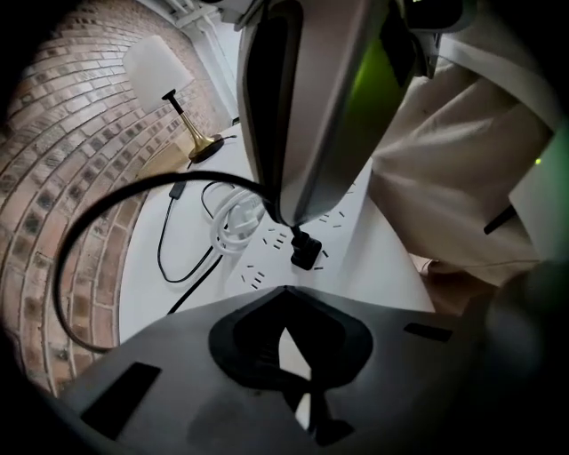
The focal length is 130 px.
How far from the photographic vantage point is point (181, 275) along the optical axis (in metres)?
0.173

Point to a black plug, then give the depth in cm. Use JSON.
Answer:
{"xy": [304, 251], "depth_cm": 11.8}

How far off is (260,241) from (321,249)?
0.063 metres

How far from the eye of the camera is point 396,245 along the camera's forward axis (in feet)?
0.414

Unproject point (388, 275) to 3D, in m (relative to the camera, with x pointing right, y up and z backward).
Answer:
(0.107, -0.054, -0.115)

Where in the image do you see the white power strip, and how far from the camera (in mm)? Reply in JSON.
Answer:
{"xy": [268, 260], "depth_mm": 131}

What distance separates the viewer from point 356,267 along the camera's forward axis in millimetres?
128

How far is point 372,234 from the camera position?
140 millimetres

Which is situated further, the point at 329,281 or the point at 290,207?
the point at 329,281

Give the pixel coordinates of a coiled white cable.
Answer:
(233, 218)

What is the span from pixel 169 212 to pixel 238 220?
10.20 inches

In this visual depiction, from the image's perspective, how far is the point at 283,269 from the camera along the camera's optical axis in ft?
0.411

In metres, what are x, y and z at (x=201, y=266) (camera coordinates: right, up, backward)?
(-0.123, -0.063, -0.173)

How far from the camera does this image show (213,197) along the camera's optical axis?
0.241 metres

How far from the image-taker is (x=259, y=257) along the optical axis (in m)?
0.133

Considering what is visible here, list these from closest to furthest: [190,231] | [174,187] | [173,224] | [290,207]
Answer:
[290,207] → [190,231] → [173,224] → [174,187]

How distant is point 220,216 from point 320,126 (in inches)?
5.36

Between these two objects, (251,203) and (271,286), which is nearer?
(271,286)

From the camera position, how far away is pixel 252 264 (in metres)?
0.132

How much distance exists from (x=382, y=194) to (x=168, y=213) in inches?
16.48
